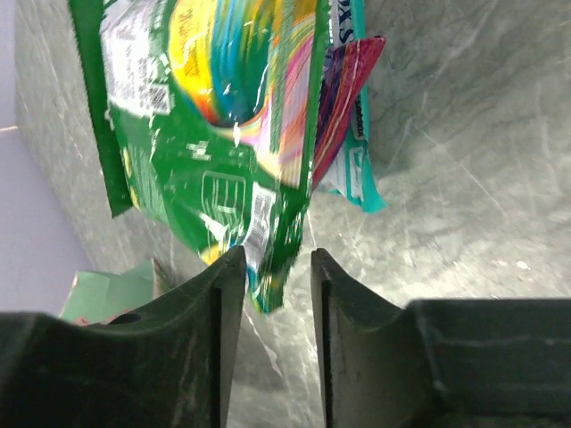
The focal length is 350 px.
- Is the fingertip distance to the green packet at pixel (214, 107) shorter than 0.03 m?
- No
